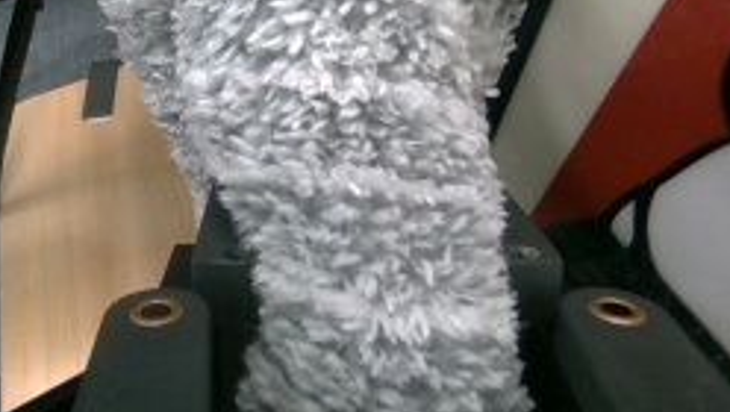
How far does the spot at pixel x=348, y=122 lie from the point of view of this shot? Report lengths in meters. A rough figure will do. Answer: Depth: 0.07 meters.
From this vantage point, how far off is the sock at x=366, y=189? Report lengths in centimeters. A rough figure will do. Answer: Close to 7 centimeters.
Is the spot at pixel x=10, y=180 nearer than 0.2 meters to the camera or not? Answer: no
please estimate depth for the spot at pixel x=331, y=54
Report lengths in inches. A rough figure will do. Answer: About 3 inches from the camera.
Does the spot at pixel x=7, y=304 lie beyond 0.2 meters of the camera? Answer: yes
